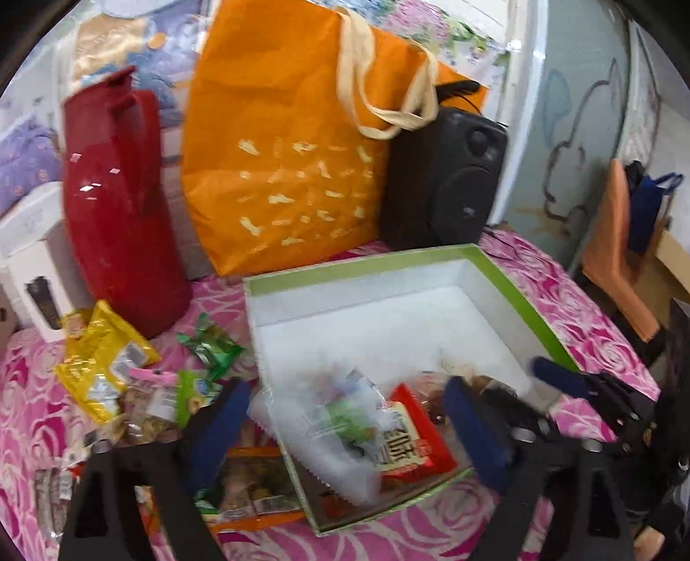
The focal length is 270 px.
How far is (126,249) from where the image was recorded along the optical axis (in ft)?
0.673

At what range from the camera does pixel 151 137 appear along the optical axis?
0.157m

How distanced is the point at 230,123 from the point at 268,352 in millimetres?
223

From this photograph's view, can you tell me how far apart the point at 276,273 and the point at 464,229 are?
0.233 meters

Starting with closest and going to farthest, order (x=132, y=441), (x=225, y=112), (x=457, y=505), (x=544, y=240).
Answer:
(x=132, y=441), (x=457, y=505), (x=225, y=112), (x=544, y=240)

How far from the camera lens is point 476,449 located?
7.7 centimetres

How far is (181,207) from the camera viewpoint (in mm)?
310

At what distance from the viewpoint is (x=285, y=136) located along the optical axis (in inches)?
9.77

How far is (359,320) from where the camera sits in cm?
29.5

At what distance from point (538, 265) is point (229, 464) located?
579mm

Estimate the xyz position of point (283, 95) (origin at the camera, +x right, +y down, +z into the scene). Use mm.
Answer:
(-59, -183, 216)

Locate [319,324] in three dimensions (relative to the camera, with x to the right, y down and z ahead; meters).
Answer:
(-0.027, 0.047, 0.285)

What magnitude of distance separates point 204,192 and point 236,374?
6.92 inches

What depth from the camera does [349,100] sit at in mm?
230

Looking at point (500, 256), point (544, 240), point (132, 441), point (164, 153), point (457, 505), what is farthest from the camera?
point (544, 240)

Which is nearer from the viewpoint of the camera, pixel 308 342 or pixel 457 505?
pixel 457 505

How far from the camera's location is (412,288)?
0.327 metres

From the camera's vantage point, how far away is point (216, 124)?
0.632ft

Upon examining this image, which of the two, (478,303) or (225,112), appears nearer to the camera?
(225,112)

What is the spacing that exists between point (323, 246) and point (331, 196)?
0.218 feet

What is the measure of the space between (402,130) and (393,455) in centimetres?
34.4

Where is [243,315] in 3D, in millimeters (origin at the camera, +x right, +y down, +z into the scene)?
(-113, 37, 284)

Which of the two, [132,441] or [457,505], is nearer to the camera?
[132,441]
